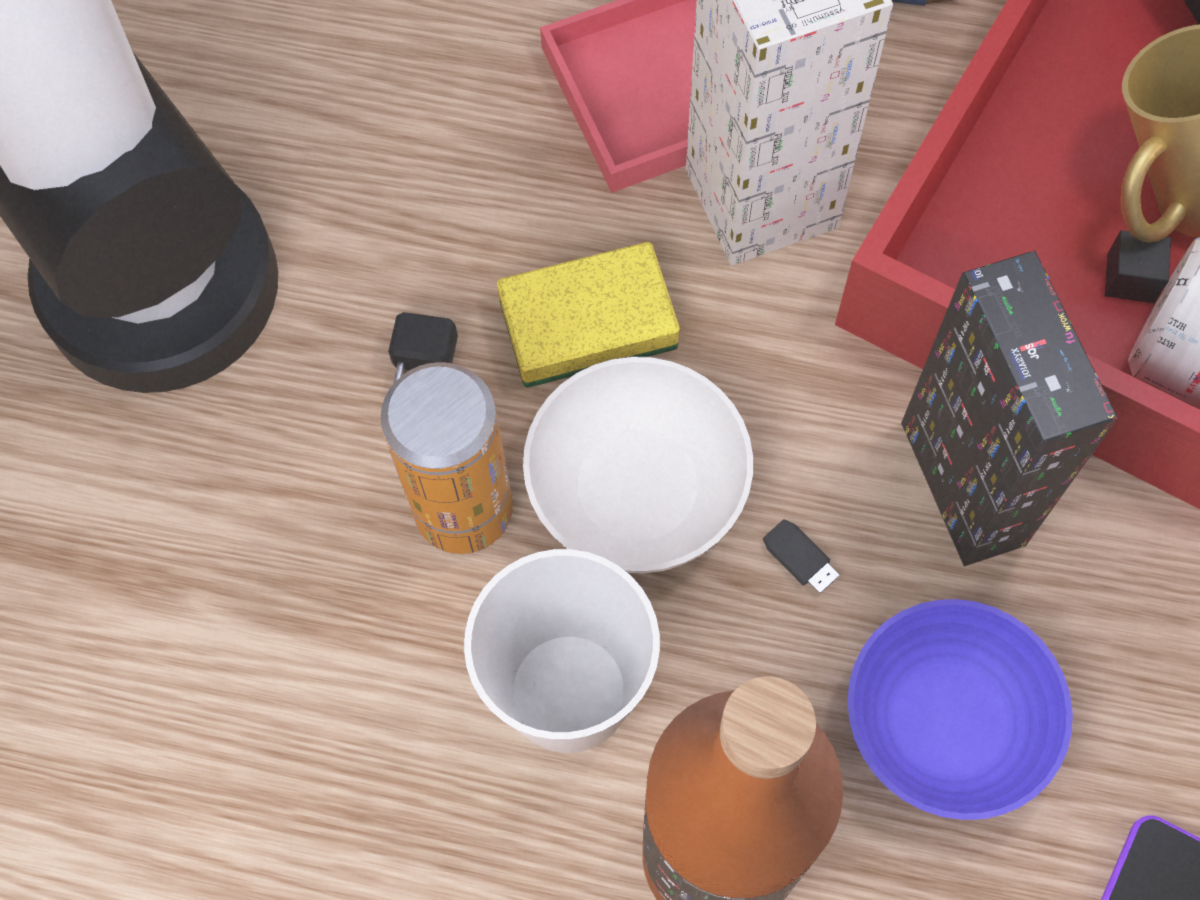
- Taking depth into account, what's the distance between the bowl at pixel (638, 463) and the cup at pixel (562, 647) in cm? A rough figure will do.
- 11 cm.
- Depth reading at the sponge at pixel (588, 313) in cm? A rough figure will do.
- 89 cm.
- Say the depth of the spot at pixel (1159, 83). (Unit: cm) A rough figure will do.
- 89 cm.
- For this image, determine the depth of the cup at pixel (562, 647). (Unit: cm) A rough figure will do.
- 84 cm.
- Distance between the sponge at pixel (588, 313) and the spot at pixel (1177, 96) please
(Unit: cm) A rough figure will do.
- 35 cm.
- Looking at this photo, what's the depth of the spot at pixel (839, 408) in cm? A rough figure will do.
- 89 cm.
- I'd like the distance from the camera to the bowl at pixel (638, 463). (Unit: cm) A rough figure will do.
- 88 cm.
